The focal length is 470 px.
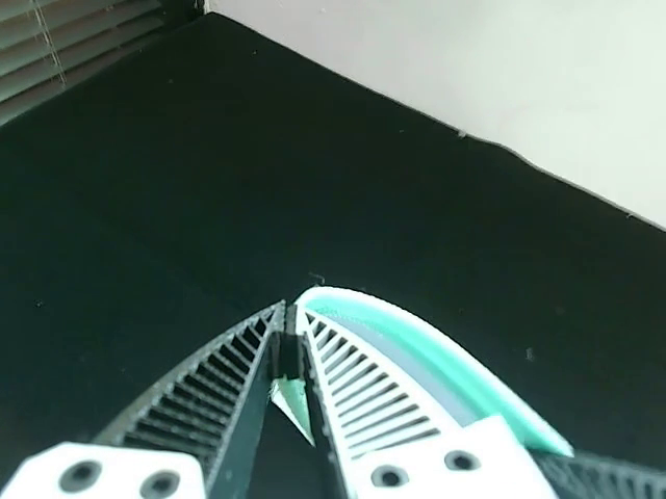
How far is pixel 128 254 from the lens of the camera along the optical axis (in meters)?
0.423

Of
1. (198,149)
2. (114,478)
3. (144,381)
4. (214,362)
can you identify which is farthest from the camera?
(198,149)

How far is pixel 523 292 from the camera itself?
1.472ft

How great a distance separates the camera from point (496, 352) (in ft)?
1.348

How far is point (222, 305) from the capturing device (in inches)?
15.96

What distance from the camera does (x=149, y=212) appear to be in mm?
451

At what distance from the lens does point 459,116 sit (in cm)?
57.4

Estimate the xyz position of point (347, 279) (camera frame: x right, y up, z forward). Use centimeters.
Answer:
(2.3, -3.4, 43.5)

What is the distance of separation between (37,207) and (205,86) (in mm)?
231

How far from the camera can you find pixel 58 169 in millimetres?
463

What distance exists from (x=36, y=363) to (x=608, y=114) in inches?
22.07

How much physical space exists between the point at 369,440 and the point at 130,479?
41 millimetres

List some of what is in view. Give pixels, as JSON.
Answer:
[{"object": "teal pouch", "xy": [437, 348]}]

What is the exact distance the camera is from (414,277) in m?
0.445

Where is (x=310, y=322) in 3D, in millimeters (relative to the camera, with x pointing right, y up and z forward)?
(-3, -22, 130)

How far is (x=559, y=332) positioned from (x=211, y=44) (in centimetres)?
51.7

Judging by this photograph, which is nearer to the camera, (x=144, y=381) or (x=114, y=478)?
(x=114, y=478)

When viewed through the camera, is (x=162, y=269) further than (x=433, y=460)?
Yes
